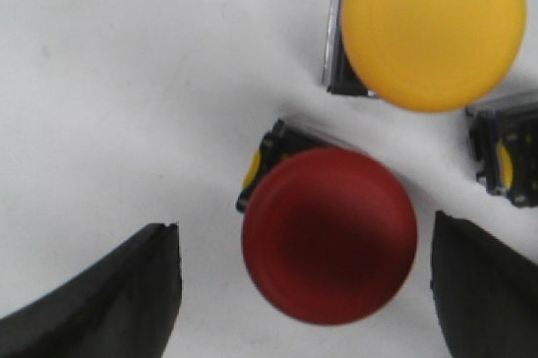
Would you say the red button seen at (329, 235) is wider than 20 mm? yes
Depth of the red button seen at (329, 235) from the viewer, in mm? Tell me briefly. Somewhere near 103 mm.
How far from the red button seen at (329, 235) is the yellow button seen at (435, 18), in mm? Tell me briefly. About 50 mm apart.
